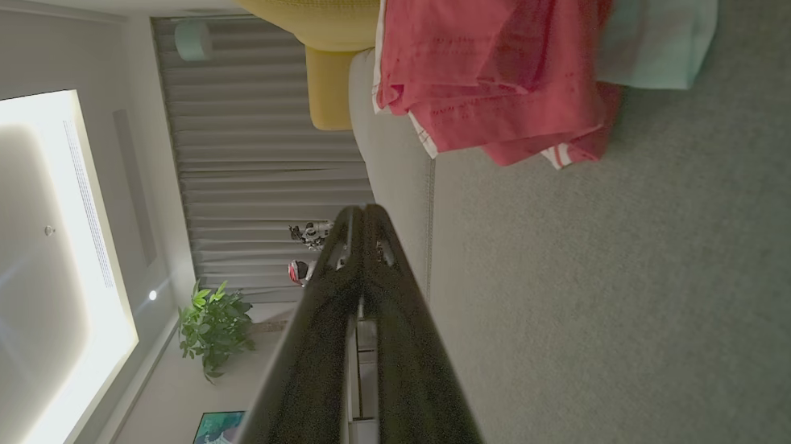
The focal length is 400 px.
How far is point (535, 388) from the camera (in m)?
0.227
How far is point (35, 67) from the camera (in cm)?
253.3
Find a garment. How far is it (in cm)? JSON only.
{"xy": [503, 10], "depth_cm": 13.4}
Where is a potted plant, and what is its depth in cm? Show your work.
Position in the image: (213, 326)
Endpoints: (184, 357), (242, 300)
Apparent size = √((242 - 184)² + (357 - 300)²) = 81 px
Physical size ≈ 72.9 cm
Depth = focal length × physical size / apparent size = 400 × 72.9 / 81 = 360.0 cm
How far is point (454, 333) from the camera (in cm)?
37.0
